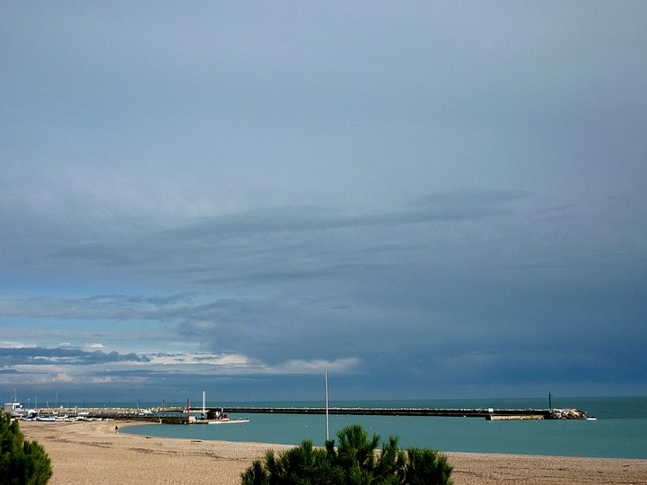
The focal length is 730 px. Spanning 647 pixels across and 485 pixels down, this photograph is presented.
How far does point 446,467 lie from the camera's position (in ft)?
29.6

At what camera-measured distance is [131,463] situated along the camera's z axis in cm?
4024

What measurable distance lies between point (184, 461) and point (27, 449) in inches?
1231

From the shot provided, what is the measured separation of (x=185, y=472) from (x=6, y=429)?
77.4 ft

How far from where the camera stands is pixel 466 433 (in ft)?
266

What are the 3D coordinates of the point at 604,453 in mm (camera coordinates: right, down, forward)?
(20166, 15140, 54526)

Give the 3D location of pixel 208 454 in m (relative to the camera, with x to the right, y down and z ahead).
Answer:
(-7.35, 13.50, 46.63)

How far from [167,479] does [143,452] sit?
19926 mm

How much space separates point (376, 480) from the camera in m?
8.80

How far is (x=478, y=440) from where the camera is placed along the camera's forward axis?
2712 inches

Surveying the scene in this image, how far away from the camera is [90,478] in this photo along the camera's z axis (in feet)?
102

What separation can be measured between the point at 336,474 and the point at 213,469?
29.0 metres

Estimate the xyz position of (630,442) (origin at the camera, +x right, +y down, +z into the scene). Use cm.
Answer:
(2719, 1772, 6735)

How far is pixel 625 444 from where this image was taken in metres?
64.9

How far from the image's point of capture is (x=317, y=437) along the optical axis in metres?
80.2

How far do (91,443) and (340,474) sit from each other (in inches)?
2244

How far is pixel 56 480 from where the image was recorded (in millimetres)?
29751

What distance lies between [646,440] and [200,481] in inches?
2116
